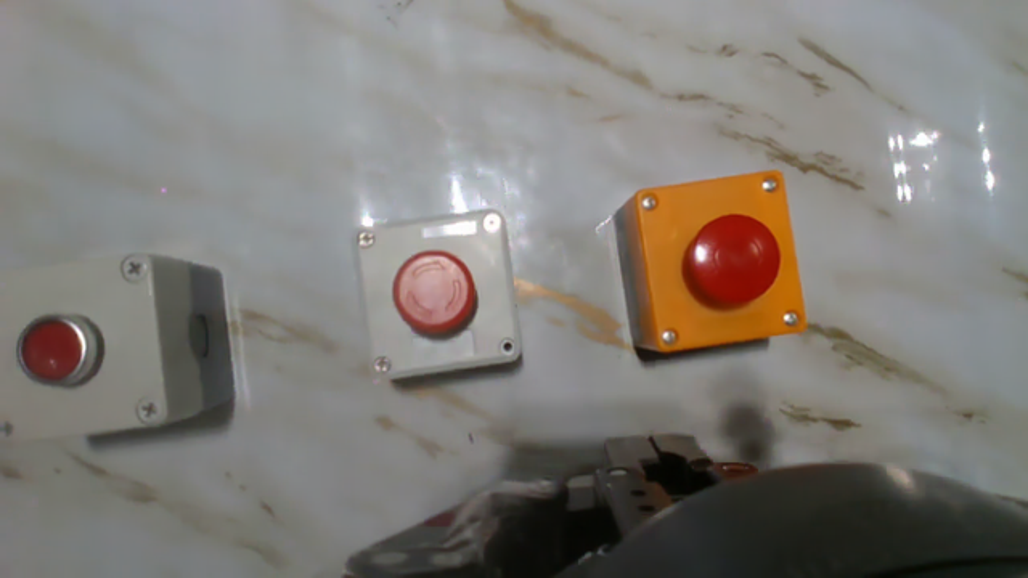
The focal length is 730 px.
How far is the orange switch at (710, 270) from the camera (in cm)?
34.5
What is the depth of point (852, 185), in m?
0.416
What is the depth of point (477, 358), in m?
0.332
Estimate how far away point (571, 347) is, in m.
0.403
